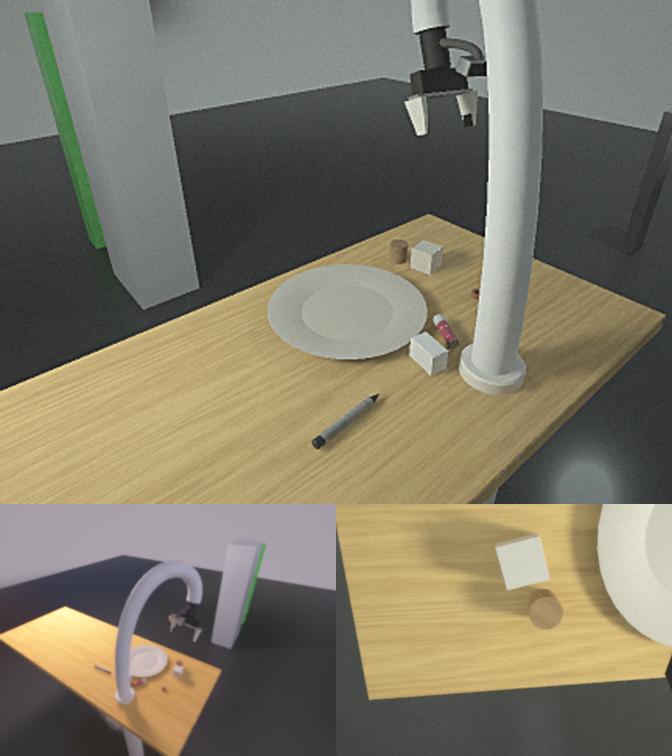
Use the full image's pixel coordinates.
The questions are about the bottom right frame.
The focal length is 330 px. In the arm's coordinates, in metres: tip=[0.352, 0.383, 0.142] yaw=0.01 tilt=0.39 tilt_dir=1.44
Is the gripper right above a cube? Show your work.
Cube: pixel (521, 561)
Going straight down, the gripper lands at: (505, 559)
Gap right in the image ≈ 0.016 m
Gap up in the image ≈ -0.002 m
Image right, in the arm's axes = (cos(yaw), sin(yaw)) = (cos(0.01), sin(0.01)) = (1.000, 0.010)
Image up, in the arm's axes = (-sin(yaw), cos(yaw)) = (-0.010, 1.000)
Move = gap right * image right + gap up * image up = 0.016 * (1.000, 0.010) + (-0.002) * (-0.010, 1.000) = (0.016, -0.002) m
New position = tip + move = (0.352, 0.383) + (0.016, -0.002) = (0.368, 0.381) m
Length of the move = sqrt(0.016^2 + (-0.002)^2) = 0.016 m
Lined up (within 0.02 m)? 0.016 < 0.02, so yes
